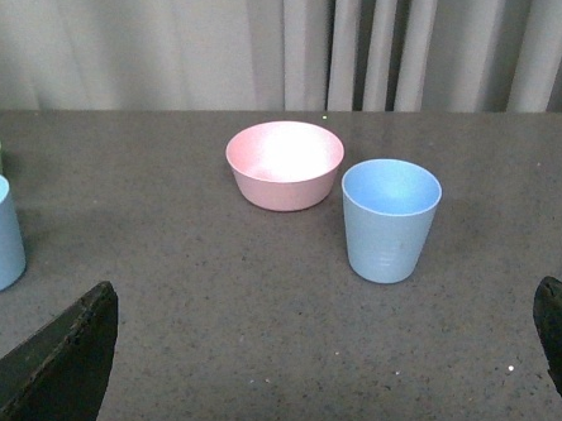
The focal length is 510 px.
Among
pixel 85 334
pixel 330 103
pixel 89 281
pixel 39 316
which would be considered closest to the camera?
pixel 85 334

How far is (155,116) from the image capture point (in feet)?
2.280

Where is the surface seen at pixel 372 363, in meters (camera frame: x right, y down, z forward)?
(0.065, 0.108, 0.364)

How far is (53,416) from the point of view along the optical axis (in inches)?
3.06

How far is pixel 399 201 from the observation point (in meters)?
0.437

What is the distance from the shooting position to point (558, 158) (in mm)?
590

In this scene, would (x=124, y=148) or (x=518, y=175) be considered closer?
(x=518, y=175)

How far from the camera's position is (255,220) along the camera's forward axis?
500 mm

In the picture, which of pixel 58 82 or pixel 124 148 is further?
pixel 58 82

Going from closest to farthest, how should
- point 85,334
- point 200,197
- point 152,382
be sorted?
point 85,334, point 152,382, point 200,197

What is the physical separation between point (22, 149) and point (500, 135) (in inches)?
23.83

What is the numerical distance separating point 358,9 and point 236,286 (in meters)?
0.375

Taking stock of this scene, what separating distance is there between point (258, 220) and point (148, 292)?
131mm

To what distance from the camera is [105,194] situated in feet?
1.778

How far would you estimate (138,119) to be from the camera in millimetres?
688

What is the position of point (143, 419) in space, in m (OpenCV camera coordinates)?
(-0.089, 0.135, 0.333)

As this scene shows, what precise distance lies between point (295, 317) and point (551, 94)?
1.694ft

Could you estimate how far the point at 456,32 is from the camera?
2.065 ft

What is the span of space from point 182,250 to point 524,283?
0.298 m

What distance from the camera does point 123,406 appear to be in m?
0.340

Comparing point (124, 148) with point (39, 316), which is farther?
point (124, 148)

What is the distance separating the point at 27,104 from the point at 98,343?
0.755m

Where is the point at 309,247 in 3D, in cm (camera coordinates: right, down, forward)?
(2.6, 3.3, 46.6)
